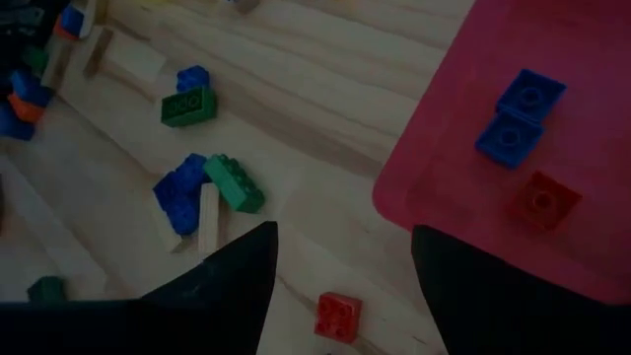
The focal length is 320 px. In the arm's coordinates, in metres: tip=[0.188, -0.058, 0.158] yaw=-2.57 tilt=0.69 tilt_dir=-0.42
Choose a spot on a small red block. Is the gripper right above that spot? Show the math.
Small red block: at (338, 307)
Where the gripper would land: (418, 239)
Gap right in the image ≈ -0.063 m
Gap up in the image ≈ -0.053 m
Image right, in the arm's axes = (cos(yaw), sin(yaw)) = (cos(-2.57), sin(-2.57)) = (-0.841, -0.541)
Image up, in the arm's axes = (-sin(yaw), cos(yaw)) = (0.541, -0.841)
Move = gap right · image right + gap up · image up = -0.063 · (-0.841, -0.541) + (-0.053) · (0.541, -0.841) = (0.024, 0.079) m
New position = tip + move = (0.188, -0.058) + (0.024, 0.079) = (0.212, 0.021) m
Length of the move = √(0.024² + 0.079²) = 0.083 m
Lined up (within 0.02 m)? 0.083 ≥ 0.02, so no
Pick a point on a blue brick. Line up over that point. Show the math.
Blue brick: at (509, 138)
Where the gripper would land: (418, 239)
Gap right in the image ≈ 0.072 m
Gap up in the image ≈ 0.073 m
Image right, in the arm's axes = (cos(yaw), sin(yaw)) = (cos(-2.57), sin(-2.57)) = (-0.841, -0.541)
Image up, in the arm's axes = (-sin(yaw), cos(yaw)) = (0.541, -0.841)
Move = gap right · image right + gap up · image up = 0.072 · (-0.841, -0.541) + 0.073 · (0.541, -0.841) = (-0.021, -0.100) m
New position = tip + move = (0.188, -0.058) + (-0.021, -0.100) = (0.167, -0.158) m
Length of the move = √((-0.021)² + (-0.100)²) = 0.102 m
Lined up before moving (within 0.02 m)? 0.102 ≥ 0.02, so no
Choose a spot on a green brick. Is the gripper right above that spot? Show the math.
Green brick: at (242, 193)
Where the gripper would land: (418, 239)
Gap right in the image ≈ -0.152 m
Gap up in the image ≈ 0.043 m
Image right, in the arm's axes = (cos(yaw), sin(yaw)) = (cos(-2.57), sin(-2.57)) = (-0.841, -0.541)
Image up, in the arm's axes = (-sin(yaw), cos(yaw)) = (0.541, -0.841)
Move = gap right · image right + gap up · image up = -0.152 · (-0.841, -0.541) + 0.043 · (0.541, -0.841) = (0.151, 0.046) m
New position = tip + move = (0.188, -0.058) + (0.151, 0.046) = (0.339, -0.012) m
Length of the move = √(0.151² + 0.046²) = 0.158 m
Lined up (within 0.02 m)? 0.158 ≥ 0.02, so no
